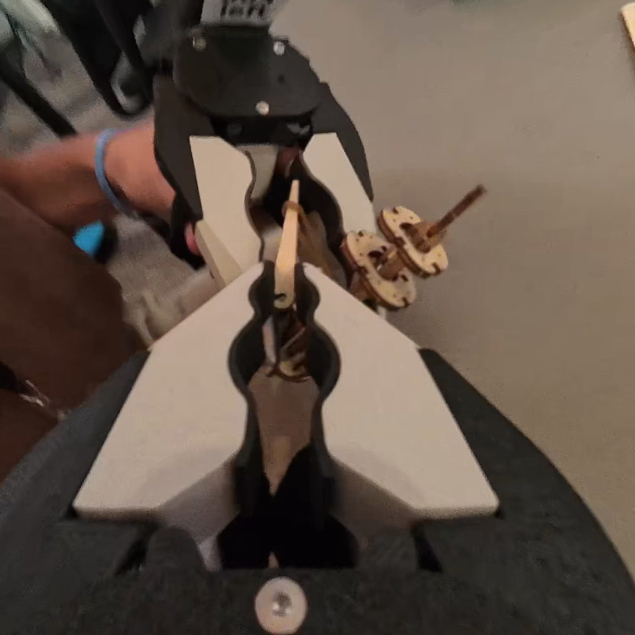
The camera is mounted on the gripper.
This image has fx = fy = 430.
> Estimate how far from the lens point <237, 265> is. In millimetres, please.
168
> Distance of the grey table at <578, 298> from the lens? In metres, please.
0.231
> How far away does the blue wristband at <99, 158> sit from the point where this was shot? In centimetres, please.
26.0
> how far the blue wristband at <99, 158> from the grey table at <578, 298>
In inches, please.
11.4
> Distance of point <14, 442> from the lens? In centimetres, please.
22.4
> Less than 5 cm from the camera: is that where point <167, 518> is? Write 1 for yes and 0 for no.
0
